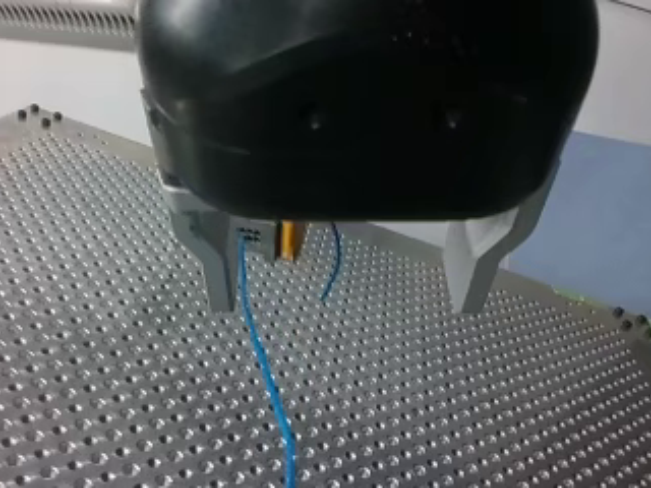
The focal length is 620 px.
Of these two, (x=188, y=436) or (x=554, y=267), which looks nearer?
(x=188, y=436)

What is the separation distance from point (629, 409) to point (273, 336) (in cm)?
34.8

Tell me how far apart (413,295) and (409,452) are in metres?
0.233

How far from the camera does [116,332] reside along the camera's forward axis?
458 millimetres

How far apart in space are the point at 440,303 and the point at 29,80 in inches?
38.61

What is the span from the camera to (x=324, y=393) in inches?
18.64

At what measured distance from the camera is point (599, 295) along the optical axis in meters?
0.864

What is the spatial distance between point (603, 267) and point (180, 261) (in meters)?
0.605

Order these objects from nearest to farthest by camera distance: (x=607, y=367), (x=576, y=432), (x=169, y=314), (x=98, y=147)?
(x=169, y=314) → (x=576, y=432) → (x=607, y=367) → (x=98, y=147)

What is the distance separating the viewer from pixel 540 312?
2.347ft

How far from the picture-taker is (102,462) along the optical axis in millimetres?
358

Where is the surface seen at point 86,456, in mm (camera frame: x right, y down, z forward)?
(-141, 125, 356)

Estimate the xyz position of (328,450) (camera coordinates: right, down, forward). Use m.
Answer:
(0.002, 0.142, 0.423)

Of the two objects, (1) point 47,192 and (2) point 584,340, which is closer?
(1) point 47,192

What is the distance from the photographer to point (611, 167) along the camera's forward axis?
0.981 m

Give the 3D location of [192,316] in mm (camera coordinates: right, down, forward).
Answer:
(-110, 60, 504)

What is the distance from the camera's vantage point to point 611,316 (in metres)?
0.775

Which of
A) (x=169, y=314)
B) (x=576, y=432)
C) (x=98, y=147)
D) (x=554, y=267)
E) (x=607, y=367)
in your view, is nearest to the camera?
(x=169, y=314)

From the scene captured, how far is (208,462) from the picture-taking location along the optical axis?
0.381m

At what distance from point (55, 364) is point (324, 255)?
327mm

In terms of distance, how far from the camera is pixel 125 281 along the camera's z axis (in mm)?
520

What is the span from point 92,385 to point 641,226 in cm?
76.9

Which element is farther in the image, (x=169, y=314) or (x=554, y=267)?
(x=554, y=267)
